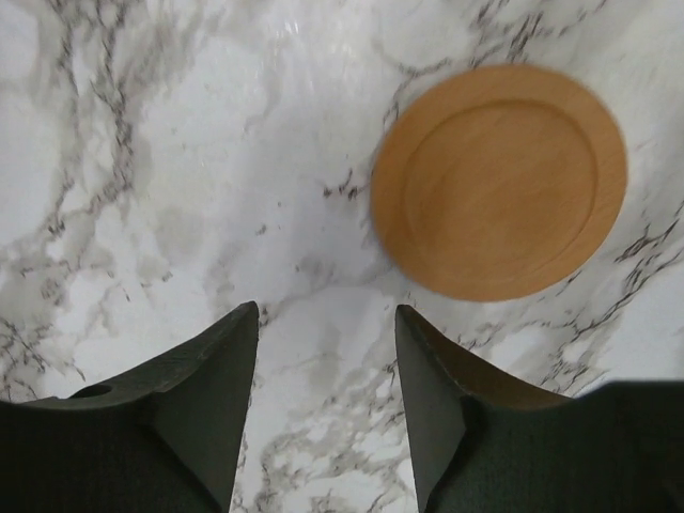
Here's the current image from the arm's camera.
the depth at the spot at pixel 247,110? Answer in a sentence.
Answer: Its depth is about 6.1 inches.
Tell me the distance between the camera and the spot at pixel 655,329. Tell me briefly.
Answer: Roughly 7.0 inches.
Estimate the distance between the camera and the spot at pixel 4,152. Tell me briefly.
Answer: Maybe 6.8 inches.
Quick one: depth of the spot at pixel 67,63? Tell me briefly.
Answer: Roughly 6.1 inches from the viewpoint.
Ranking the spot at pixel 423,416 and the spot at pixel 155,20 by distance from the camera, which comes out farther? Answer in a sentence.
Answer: The spot at pixel 155,20 is the farther one.
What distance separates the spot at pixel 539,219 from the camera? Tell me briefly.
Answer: Around 6.1 inches.
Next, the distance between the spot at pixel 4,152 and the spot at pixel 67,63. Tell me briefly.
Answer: Straight line: 2.0 inches.
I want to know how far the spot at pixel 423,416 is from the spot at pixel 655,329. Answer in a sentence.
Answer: I get 5.5 inches.
